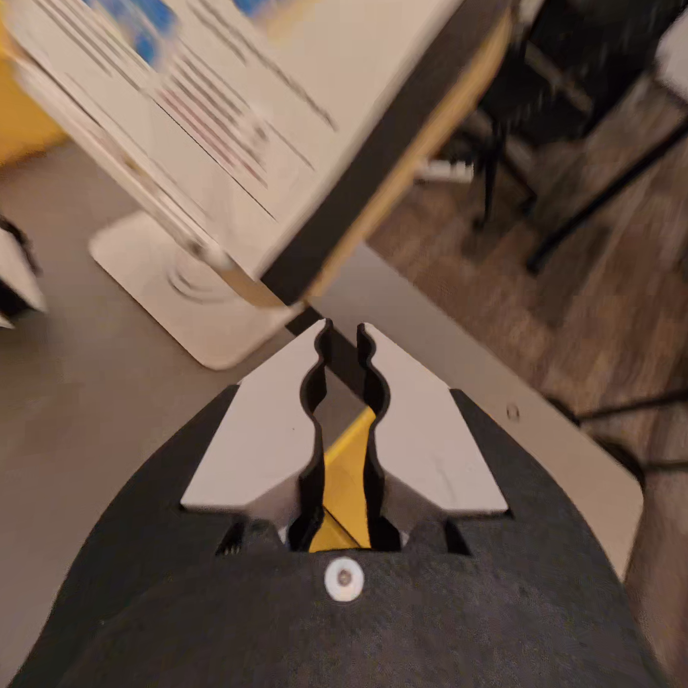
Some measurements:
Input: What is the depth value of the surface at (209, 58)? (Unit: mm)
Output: 217 millimeters
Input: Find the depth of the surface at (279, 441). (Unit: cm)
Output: 7.7 centimeters
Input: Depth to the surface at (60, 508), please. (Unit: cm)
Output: 28.3 centimeters
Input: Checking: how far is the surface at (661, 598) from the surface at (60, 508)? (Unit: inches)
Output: 68.7 inches
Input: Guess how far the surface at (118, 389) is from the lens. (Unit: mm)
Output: 335 millimeters
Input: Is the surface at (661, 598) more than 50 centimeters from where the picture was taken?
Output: yes
